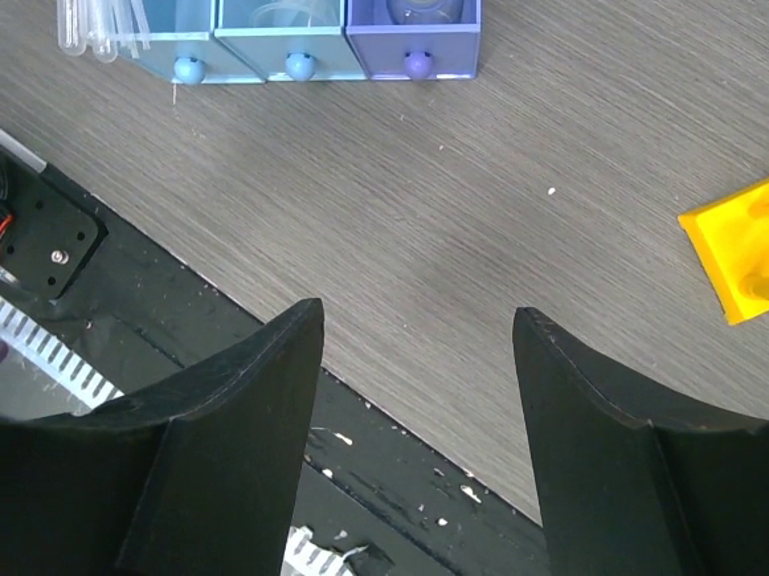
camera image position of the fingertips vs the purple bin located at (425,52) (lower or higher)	lower
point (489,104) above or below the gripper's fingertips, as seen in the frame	above
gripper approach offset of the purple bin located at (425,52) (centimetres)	21.2
